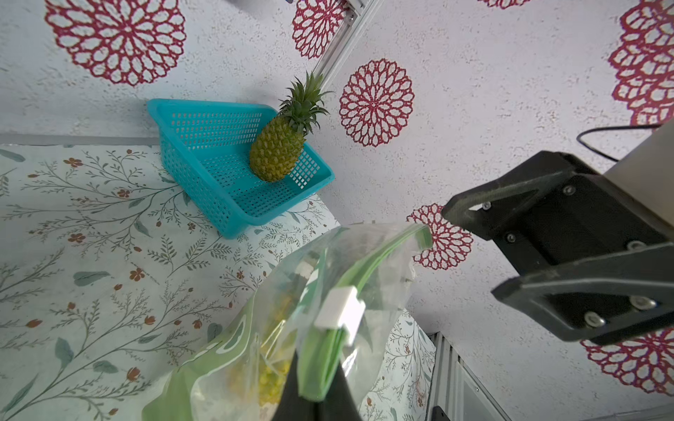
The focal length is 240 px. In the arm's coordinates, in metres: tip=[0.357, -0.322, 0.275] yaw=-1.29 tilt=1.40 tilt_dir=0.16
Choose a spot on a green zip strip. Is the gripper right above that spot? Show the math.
Green zip strip: pixel (324, 342)
Where the gripper would land: below the image
Error right in the image ~ -0.019 m
Error up in the image ~ -0.015 m, after correcting for the viewing angle (in raw pixels, the point is above the landing spot)
Image right, in the arm's axes = (cos(yaw), sin(yaw)) = (cos(-1.29), sin(-1.29)) = (0.277, -0.961)
Image up, in the arm's axes = (-sin(yaw), cos(yaw)) = (0.961, 0.277)
Move = error right * image right + error up * image up = -0.019 * (0.277, -0.961) + (-0.015) * (0.961, 0.277) = (-0.020, 0.014) m
Goal = tip + move = (0.357, -0.322) + (-0.020, 0.014) = (0.337, -0.308) m
Distance to move = sqrt((-0.020)**2 + 0.014**2) = 0.024 m
Lined up (within 0.02 m)? 0.024 >= 0.02, so no
